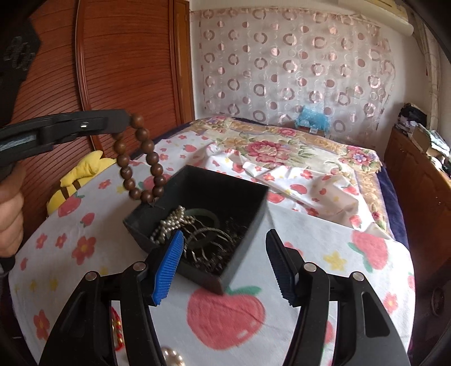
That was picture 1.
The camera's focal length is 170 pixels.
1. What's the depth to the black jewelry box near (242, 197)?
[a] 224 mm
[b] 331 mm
a
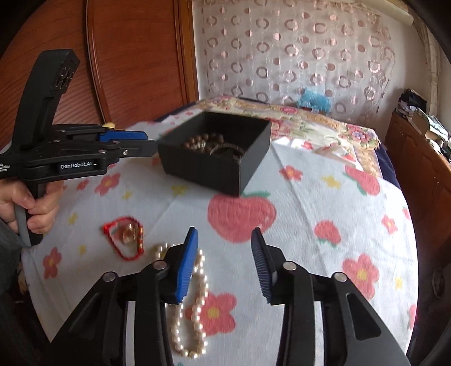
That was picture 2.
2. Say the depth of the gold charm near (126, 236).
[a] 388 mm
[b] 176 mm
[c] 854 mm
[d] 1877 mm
b
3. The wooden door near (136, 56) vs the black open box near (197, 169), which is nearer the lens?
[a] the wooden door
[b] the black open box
b
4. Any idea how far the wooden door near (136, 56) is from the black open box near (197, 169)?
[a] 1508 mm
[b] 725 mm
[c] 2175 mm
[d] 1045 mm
d
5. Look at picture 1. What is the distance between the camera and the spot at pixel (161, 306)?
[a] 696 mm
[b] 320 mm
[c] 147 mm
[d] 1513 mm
c
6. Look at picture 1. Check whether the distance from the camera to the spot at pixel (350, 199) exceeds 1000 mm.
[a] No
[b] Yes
a
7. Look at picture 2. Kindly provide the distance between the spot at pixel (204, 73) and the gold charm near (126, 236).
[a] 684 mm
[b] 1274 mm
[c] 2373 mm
c
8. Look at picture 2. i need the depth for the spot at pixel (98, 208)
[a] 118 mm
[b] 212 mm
b
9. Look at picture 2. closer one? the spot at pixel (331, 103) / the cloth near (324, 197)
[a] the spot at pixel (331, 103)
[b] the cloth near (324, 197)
b
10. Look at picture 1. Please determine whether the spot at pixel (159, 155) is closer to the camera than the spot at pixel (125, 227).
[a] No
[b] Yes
a
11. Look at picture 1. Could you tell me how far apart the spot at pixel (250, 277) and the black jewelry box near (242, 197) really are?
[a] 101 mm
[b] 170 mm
a
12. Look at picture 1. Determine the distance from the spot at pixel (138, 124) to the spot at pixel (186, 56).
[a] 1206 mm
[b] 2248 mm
b
